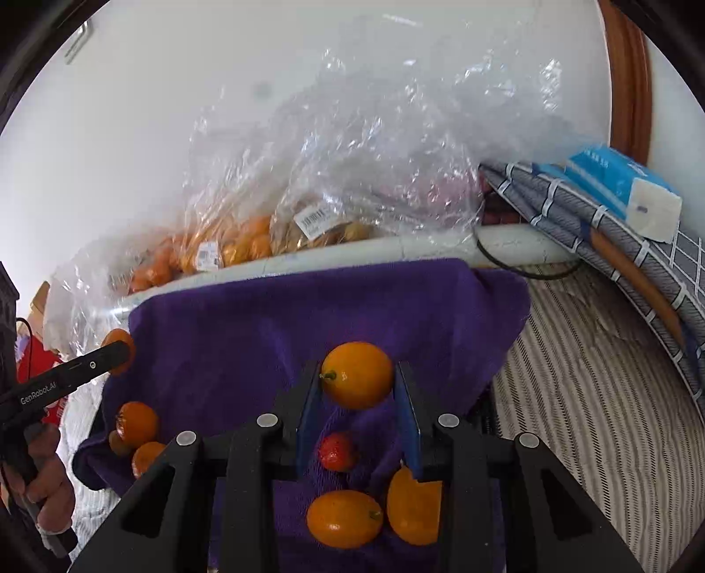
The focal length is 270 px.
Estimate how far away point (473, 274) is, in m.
0.16
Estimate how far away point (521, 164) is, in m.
0.17
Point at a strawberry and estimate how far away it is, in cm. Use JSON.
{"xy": [337, 452], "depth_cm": 11.9}
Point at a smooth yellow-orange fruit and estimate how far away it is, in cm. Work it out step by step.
Pixel: (357, 375)
Edge pixels: (321, 372), (393, 379)
Size in pixels = √((393 - 321)² + (379 - 372)²) = 72 px
Physical size ≈ 3.0 cm
Depth = focal length × physical size / size in pixels = 270 × 3.0 / 72 = 11.2 cm
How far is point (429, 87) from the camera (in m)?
0.14
